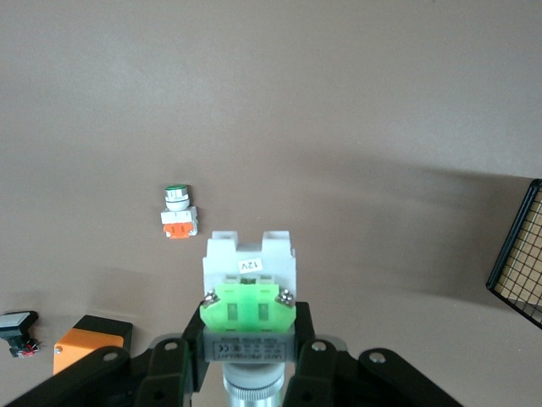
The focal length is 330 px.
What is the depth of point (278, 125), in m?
0.396
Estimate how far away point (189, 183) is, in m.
0.414
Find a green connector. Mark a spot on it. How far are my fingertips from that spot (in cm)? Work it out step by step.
Where the fingertips would meet: at (253, 331), depth ≈ 16.4 cm
Green connector: at (247, 307), depth ≈ 13.1 cm
Forward = object depth − fingertip depth = 13.1 − 16.4 = -3.3 cm
Right of the fingertips ≈ 0.0 cm
Down from the fingertips ≈ -2.2 cm
Total distance = √(forward² + right² + down²) = √((-3.3)² + 0.0² + (-2.2)²) = 4.0 cm
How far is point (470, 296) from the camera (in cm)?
45.1
